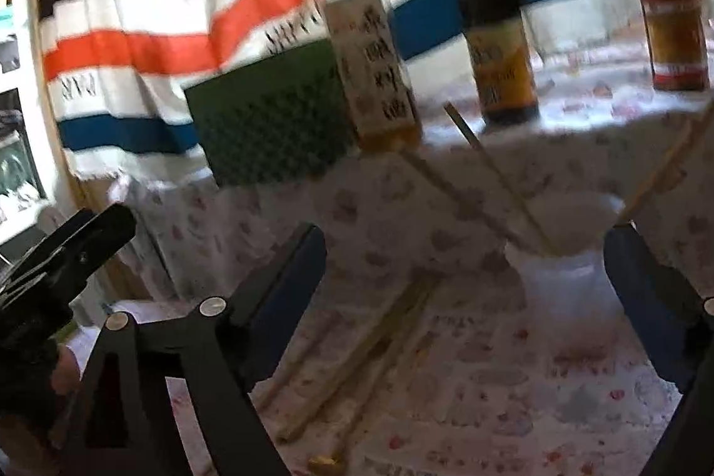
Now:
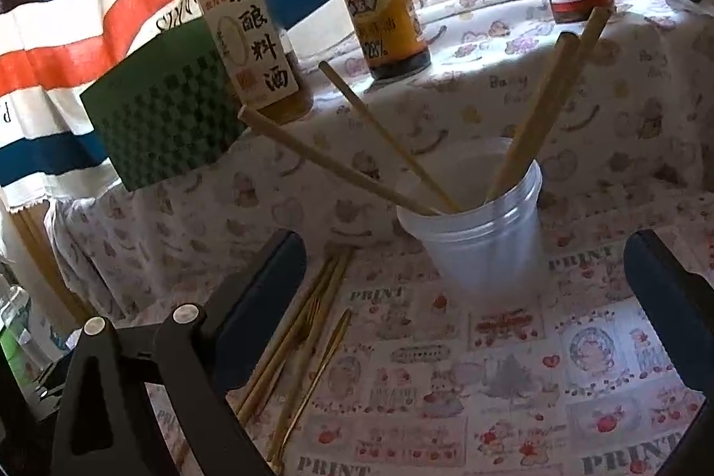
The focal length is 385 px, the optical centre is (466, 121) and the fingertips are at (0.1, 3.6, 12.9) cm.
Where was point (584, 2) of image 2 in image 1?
[684, 75]
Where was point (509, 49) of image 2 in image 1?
[615, 112]
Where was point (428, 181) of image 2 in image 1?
[533, 222]
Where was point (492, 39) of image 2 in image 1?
[597, 100]
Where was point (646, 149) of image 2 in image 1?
out of view
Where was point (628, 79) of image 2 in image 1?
out of view
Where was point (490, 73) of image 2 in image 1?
[598, 132]
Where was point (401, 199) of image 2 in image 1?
[513, 237]
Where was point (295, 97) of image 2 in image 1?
[410, 129]
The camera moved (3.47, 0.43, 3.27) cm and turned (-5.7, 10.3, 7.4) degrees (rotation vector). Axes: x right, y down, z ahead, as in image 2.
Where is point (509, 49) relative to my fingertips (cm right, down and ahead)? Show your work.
In image 1: (615, 112)
Lens distortion: too large to triangulate
Estimated depth ≈ 31.8 cm
Right of the camera ≈ 3.7 cm
Down from the camera ≈ -6.1 cm
From the fingertips = (right, down, depth) − fingertips = (3.7, -6.1, 31.8) − (0.1, 3.6, 12.9) = (3.6, -9.7, 18.9) cm
Between the fingers? no
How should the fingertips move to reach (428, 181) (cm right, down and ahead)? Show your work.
In image 1: (533, 222)
Lens distortion: too large to triangulate
Estimated depth ≈ 27.0 cm
Right of the camera = (x − centre x) × depth ÷ focal length = (428 − 466) × 27.0 ÷ 385 = -2.7 cm
Down from the camera = (y − centre y) × depth ÷ focal length = (181 − 121) × 27.0 ÷ 385 = 4.2 cm
From the fingertips = (right, down, depth) − fingertips = (-2.7, 4.2, 27.0) − (0.1, 3.6, 12.9) = (-2.8, 0.6, 14.1) cm
Between the fingers? no
